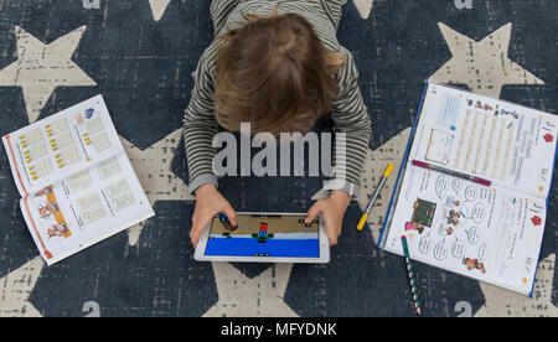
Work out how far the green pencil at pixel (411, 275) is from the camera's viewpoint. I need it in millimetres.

992

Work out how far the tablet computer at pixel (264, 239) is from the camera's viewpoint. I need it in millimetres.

949

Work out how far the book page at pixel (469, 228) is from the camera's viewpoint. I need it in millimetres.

1012

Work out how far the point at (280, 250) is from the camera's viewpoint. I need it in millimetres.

927

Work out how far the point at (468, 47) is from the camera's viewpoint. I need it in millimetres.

1133

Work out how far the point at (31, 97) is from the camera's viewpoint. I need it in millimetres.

1111

